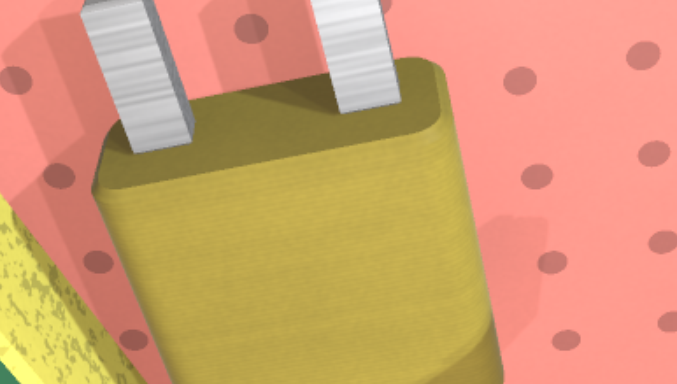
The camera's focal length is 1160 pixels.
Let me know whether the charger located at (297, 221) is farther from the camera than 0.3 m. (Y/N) N.
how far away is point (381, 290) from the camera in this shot Looks like 0.124 m.
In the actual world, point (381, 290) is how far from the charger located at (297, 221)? Somewhere around 0.013 m.
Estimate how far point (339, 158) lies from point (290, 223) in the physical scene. Looks like 0.009 m.
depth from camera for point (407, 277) Approximately 0.123 m.
